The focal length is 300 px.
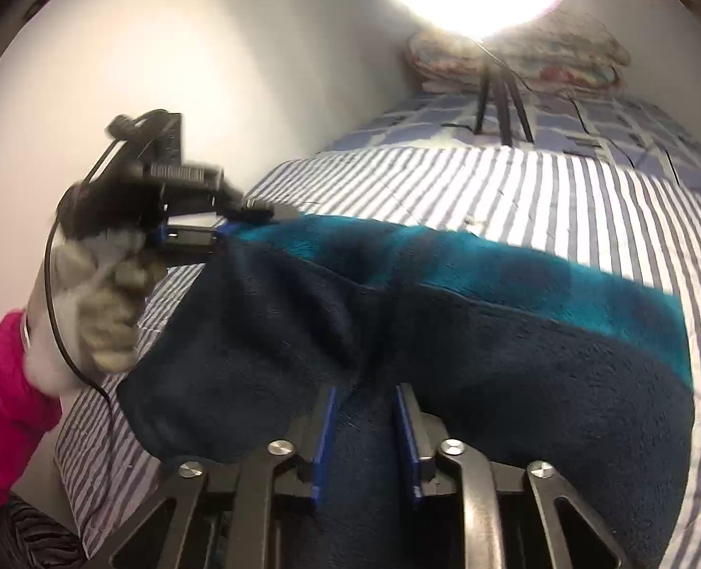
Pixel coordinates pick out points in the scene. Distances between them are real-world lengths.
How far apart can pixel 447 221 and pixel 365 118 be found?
73.7cm

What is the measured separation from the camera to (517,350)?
0.319ft

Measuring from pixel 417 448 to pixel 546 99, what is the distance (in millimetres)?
1012

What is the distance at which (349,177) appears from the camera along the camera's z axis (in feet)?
1.530

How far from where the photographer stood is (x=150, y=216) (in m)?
0.172

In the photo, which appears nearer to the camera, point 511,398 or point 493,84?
point 511,398

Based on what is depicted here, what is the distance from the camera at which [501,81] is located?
1.200ft

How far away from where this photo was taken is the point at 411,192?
0.367 m

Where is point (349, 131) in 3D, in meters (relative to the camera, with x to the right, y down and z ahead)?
(-0.006, -0.462, 0.815)

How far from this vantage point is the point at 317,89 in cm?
68.4

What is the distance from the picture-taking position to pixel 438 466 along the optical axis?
6.8 cm

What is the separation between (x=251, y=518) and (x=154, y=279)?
194mm

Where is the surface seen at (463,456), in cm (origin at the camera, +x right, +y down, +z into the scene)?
(3.0, 4.6, 6.6)

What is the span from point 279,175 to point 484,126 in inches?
17.44

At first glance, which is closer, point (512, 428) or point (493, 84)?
point (512, 428)

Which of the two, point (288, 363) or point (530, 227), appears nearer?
point (288, 363)

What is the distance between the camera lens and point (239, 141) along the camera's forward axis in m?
0.567

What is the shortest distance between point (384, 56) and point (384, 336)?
1.131 m

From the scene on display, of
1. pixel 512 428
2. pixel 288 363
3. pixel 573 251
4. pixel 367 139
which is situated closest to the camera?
pixel 512 428

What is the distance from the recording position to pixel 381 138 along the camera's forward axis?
0.653 m

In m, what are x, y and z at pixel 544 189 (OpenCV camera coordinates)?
(0.231, -0.119, 0.290)

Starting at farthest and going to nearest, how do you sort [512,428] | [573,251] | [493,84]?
1. [493,84]
2. [573,251]
3. [512,428]

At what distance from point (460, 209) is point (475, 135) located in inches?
11.70
